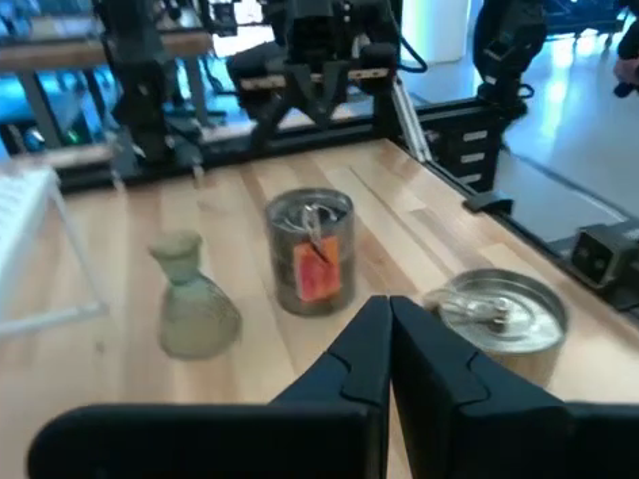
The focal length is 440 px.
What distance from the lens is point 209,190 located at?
65.4cm

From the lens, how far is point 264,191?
0.637 m

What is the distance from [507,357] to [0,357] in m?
0.418

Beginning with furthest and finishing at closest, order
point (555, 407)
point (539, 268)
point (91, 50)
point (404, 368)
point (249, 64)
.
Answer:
point (91, 50) → point (249, 64) → point (539, 268) → point (404, 368) → point (555, 407)

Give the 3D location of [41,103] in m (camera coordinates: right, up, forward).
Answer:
(-1.101, 0.541, 1.813)

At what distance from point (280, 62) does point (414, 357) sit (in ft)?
1.605

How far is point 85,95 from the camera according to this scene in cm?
279.7

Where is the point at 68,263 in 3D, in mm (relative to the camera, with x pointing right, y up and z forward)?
(-285, -27, 518)

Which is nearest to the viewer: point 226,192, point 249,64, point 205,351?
point 205,351

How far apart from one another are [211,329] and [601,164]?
294.5 cm

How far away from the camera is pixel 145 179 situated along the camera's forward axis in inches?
26.43

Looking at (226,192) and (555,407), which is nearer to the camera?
(555,407)

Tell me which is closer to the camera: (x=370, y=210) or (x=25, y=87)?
(x=370, y=210)

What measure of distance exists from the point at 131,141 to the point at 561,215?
2114mm

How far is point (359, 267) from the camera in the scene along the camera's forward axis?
470 millimetres

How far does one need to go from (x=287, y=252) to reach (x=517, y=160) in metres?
2.778

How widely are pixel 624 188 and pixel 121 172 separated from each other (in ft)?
8.615

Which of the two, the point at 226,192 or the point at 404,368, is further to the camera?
the point at 226,192

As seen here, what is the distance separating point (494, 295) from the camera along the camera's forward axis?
28.2cm

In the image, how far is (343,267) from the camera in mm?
387

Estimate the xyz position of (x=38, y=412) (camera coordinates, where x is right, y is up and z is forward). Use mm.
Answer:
(-214, -132, 347)

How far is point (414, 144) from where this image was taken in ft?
2.280

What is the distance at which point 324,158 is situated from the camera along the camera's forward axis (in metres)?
0.719
